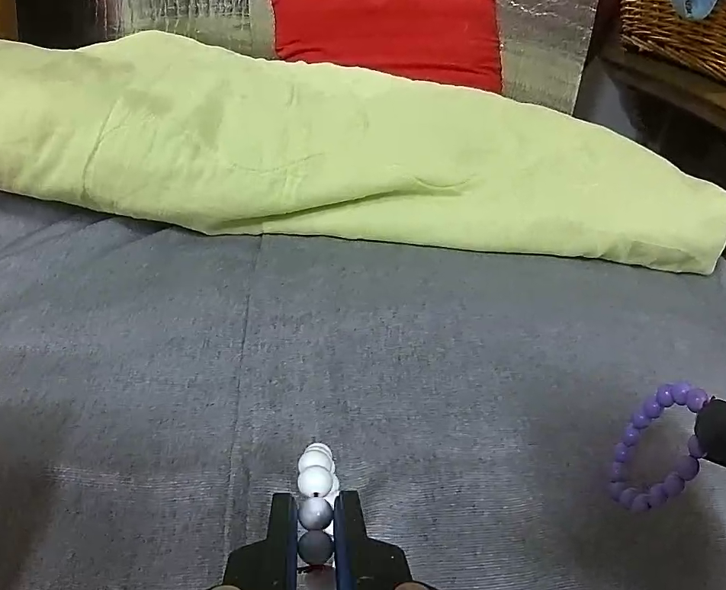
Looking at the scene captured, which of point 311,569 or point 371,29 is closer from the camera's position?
point 311,569

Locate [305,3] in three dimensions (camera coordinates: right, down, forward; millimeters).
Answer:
(-84, -539, 732)

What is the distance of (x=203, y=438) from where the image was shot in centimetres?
19.7

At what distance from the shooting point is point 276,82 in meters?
0.420

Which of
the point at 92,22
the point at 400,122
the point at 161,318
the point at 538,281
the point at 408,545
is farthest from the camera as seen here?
the point at 92,22

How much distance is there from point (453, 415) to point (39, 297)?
27.0 cm

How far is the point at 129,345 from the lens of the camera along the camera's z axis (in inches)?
9.32

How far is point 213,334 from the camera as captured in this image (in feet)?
0.828

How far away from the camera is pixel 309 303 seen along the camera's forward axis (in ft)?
0.930

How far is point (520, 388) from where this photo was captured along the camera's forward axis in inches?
9.70

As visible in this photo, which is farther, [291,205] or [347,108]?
[347,108]

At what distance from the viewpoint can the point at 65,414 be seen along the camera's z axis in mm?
193

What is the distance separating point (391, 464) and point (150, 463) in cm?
10.8

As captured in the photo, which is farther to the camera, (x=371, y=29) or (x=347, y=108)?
(x=371, y=29)

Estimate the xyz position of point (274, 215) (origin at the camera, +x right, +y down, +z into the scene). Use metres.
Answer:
(-0.066, -0.062, 0.350)

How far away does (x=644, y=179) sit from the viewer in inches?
15.99

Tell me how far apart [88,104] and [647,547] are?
1.461 feet

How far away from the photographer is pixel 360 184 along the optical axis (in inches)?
13.79

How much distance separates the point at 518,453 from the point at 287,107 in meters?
0.320

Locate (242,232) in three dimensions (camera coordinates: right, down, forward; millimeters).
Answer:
(-90, -50, 348)

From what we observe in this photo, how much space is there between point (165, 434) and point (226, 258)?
0.152m

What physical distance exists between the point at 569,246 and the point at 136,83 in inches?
16.06

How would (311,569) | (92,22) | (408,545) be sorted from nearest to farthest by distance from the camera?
(311,569), (408,545), (92,22)
